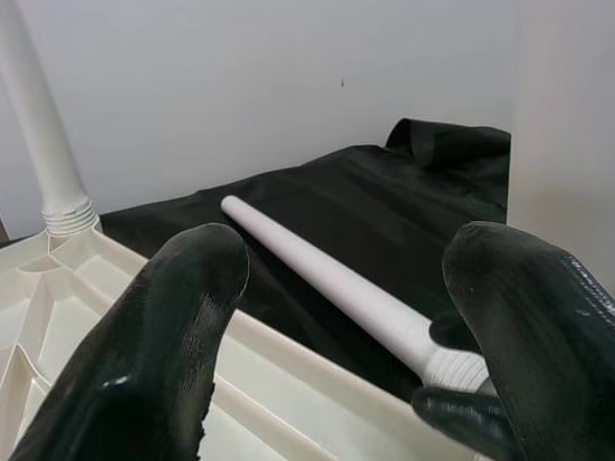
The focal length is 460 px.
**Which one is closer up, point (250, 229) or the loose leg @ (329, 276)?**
loose leg @ (329, 276)

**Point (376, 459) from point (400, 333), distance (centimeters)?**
8.1

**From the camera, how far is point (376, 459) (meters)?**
0.257

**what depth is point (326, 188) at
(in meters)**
0.617

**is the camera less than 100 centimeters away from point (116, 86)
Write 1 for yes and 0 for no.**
1

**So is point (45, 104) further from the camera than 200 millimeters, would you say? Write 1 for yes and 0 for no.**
1

